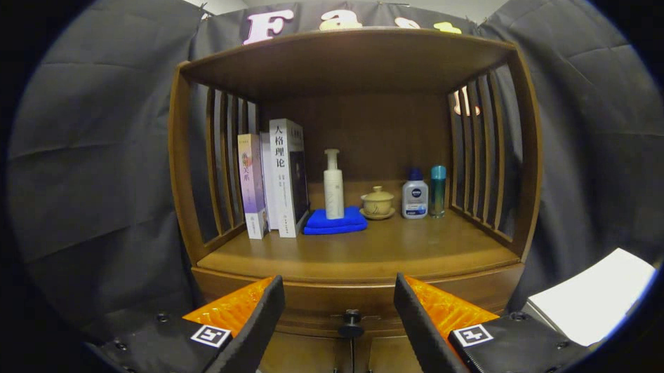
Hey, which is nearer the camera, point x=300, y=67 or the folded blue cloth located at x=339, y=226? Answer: Point x=300, y=67.
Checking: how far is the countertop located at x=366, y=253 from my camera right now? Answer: 37.2 cm.
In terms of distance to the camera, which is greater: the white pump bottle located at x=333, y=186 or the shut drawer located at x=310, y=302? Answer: The white pump bottle.
